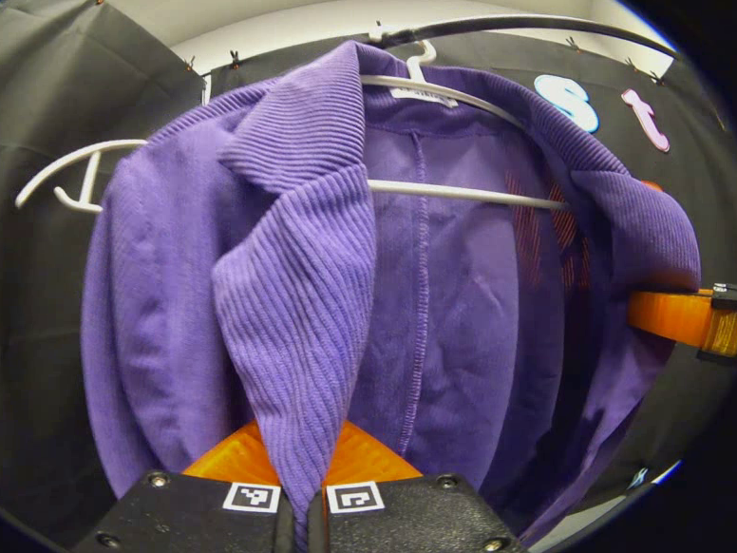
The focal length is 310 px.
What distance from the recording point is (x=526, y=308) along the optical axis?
0.192 m

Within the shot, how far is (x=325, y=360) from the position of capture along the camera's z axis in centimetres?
9.3

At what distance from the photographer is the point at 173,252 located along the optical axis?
0.381 feet

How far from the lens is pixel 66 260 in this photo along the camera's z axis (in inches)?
13.37

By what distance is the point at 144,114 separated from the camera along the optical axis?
20.23 inches

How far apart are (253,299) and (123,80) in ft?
2.732

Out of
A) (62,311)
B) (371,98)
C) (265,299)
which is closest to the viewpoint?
(265,299)

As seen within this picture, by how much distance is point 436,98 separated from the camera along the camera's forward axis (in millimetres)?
181

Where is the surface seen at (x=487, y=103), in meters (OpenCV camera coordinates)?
(0.102, -0.148, 0.188)

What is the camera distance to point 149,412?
0.106 metres

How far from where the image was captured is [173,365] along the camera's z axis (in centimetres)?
10.9

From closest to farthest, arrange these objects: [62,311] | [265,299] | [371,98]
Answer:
[265,299] < [371,98] < [62,311]

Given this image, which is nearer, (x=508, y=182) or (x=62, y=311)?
(x=508, y=182)

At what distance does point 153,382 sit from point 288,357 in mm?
76

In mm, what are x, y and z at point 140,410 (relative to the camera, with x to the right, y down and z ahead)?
(-110, 81, 107)

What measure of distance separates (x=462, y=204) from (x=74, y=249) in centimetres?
62.3

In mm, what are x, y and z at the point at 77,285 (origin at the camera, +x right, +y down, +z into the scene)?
(-528, 27, 367)

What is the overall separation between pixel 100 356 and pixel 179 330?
0.202ft

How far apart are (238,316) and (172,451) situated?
10.2 cm

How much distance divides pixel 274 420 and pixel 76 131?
69.4 centimetres

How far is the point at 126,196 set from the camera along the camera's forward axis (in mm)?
108

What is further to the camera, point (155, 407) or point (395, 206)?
point (395, 206)

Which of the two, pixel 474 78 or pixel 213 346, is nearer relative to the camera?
pixel 213 346
